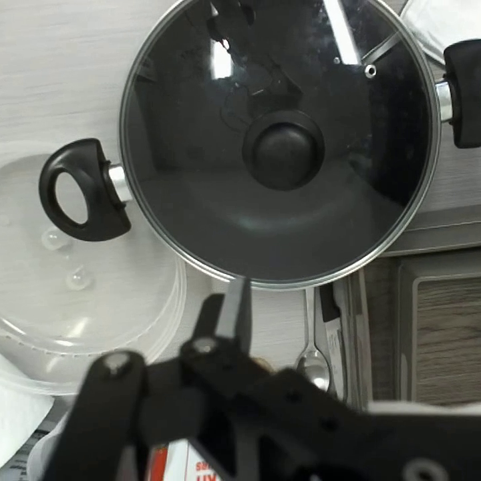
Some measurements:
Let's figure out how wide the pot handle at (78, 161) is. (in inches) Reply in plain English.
Side to side, the width of the pot handle at (78, 161) is about 2.1 inches.

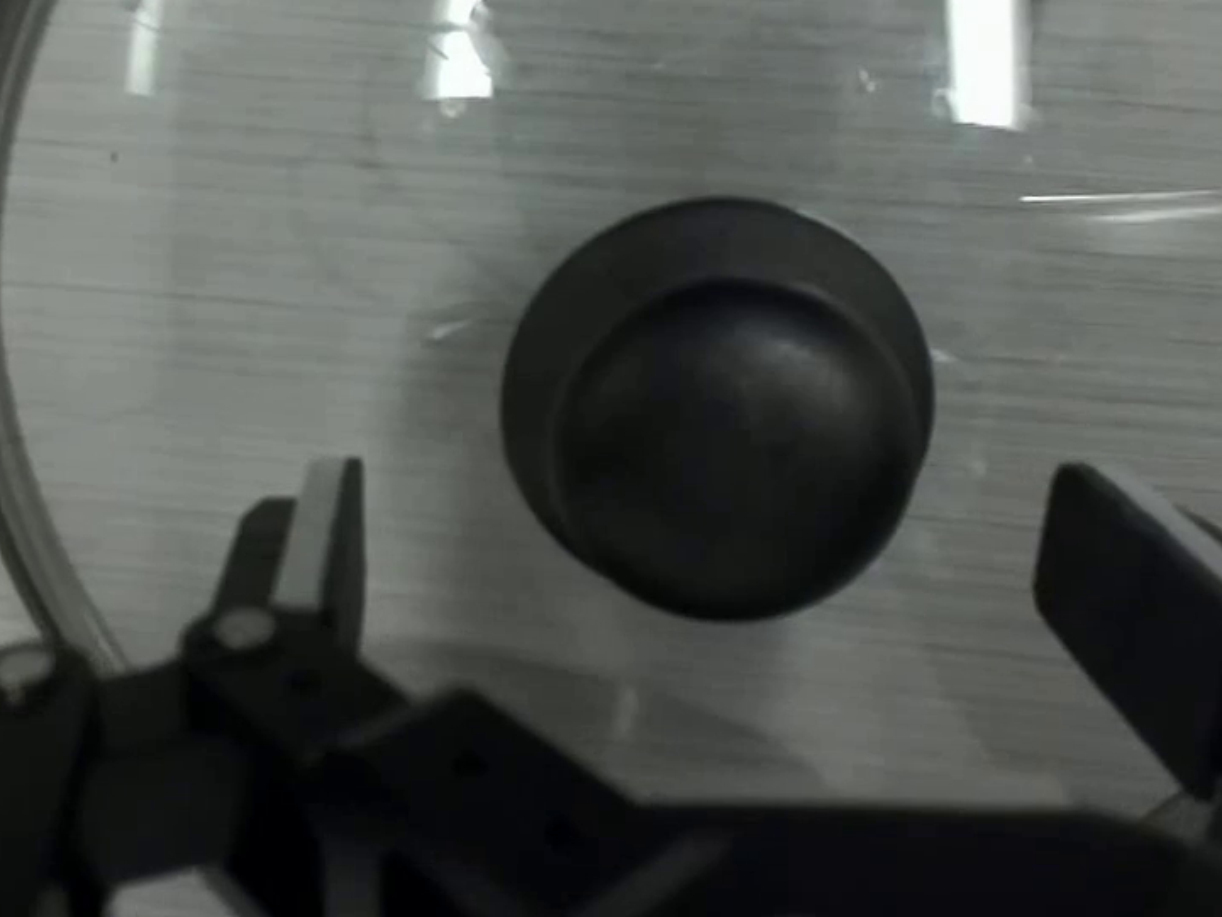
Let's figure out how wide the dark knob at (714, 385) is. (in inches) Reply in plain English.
Side to side, the width of the dark knob at (714, 385) is about 2.2 inches.

